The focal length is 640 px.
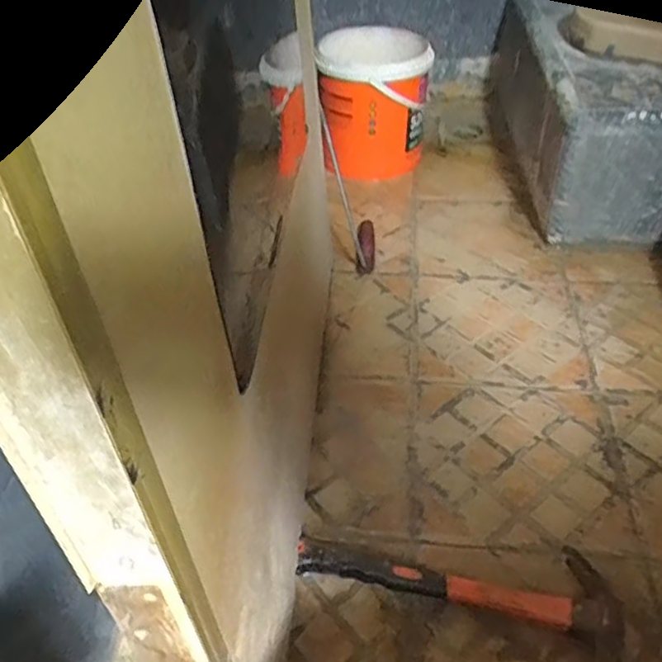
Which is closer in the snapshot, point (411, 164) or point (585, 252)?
point (585, 252)

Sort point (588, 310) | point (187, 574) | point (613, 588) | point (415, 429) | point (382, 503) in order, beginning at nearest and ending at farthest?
point (187, 574)
point (613, 588)
point (382, 503)
point (415, 429)
point (588, 310)

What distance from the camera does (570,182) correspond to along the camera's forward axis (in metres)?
0.808

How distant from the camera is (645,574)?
0.535m

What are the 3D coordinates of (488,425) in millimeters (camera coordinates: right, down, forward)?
(162, 97, 659)

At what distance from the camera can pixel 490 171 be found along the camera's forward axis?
3.515 ft

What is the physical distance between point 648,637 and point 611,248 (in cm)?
51.0

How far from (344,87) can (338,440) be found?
570 millimetres

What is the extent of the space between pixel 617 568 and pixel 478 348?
279 millimetres

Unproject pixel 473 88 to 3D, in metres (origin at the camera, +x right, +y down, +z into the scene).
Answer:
(0.280, -0.477, 1.258)

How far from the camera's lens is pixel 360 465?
0.624 m

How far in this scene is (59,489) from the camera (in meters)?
0.210

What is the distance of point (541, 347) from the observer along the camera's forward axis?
740 millimetres

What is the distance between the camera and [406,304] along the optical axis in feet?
2.645

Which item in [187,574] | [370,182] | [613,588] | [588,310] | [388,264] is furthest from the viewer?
[370,182]

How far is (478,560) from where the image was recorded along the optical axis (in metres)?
0.547

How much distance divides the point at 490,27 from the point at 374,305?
0.704m

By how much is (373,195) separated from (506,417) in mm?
483

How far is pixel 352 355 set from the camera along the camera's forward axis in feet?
2.416

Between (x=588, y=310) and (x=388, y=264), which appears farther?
(x=388, y=264)

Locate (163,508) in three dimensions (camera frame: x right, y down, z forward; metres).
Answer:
(-0.059, 0.062, 0.225)

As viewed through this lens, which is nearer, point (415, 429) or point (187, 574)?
point (187, 574)

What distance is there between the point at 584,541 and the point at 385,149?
0.658 meters
